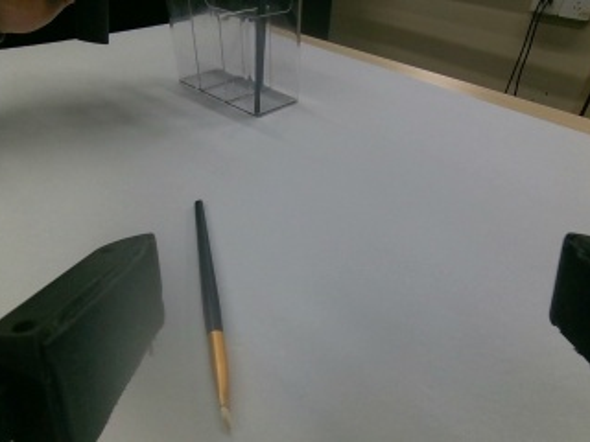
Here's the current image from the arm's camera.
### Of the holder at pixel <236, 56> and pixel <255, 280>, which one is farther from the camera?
The holder at pixel <236, 56> is deeper.

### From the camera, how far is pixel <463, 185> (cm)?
It's roughly 28.6 cm from the lens.

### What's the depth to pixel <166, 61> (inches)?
The camera is 19.0 in from pixel <166, 61>.

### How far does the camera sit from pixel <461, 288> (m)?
Depth: 0.208 m.

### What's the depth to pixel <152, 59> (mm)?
490 mm from the camera.

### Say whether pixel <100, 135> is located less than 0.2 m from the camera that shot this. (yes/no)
No.

